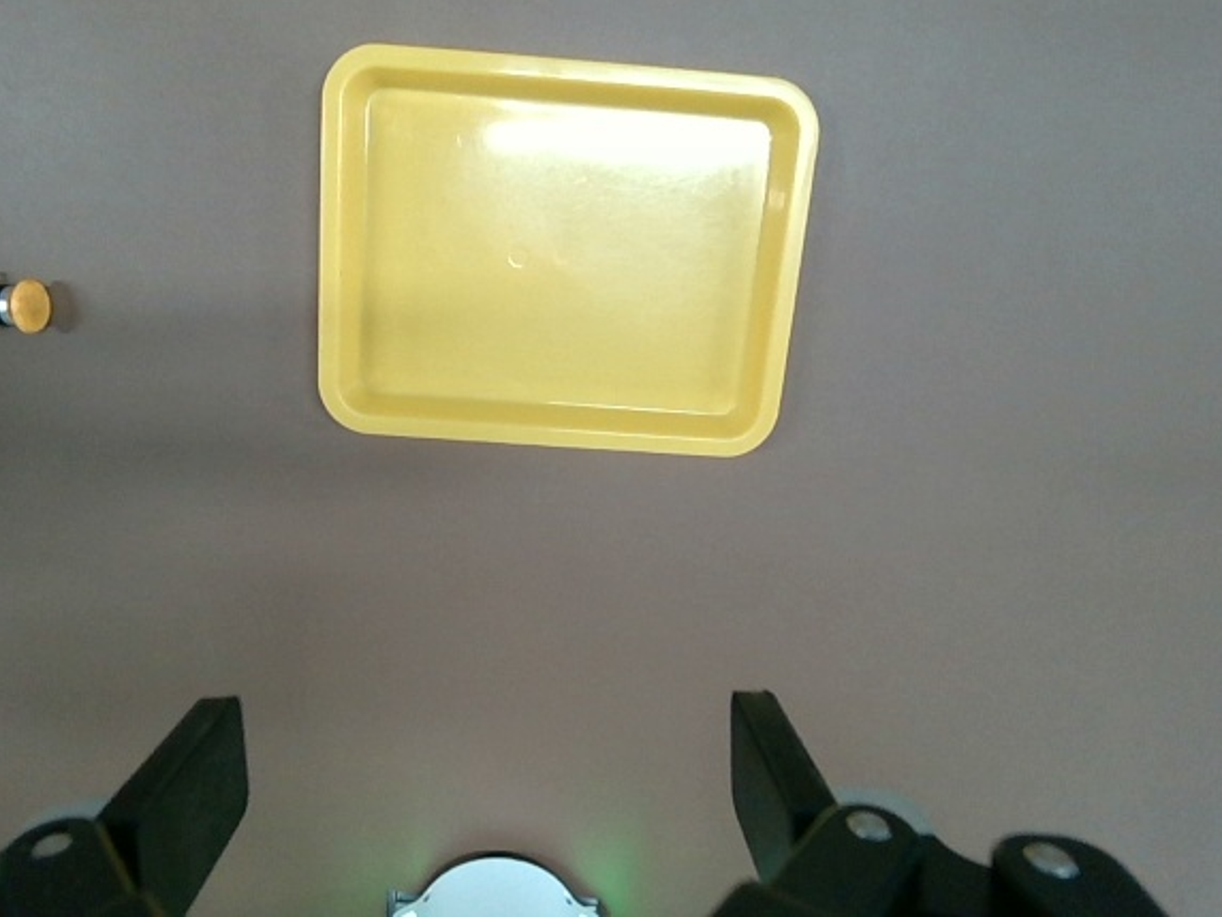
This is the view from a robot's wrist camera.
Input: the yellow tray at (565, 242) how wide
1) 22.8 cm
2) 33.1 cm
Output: 2
